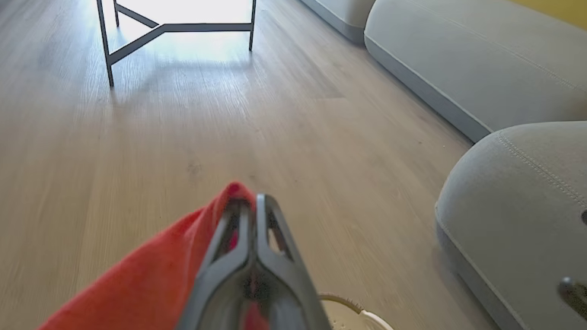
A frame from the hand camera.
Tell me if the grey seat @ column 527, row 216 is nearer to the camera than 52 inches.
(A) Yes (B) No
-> (A) Yes
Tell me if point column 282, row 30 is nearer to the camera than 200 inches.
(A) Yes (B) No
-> (A) Yes
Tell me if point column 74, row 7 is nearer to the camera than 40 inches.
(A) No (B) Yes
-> (A) No
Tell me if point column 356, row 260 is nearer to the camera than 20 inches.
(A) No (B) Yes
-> (A) No
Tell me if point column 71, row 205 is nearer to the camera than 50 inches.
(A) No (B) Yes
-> (B) Yes
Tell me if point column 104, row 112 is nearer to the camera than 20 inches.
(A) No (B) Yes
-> (A) No
